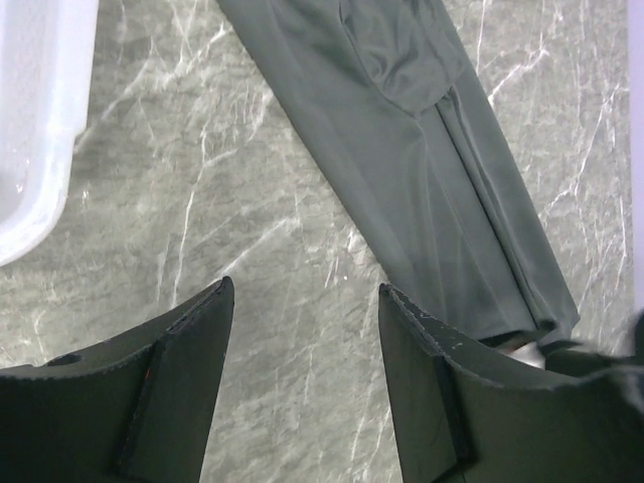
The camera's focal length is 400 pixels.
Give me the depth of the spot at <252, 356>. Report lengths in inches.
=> 12.4
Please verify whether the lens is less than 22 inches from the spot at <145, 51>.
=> yes
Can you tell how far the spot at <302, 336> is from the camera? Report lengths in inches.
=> 13.3
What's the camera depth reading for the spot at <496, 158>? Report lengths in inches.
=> 18.3
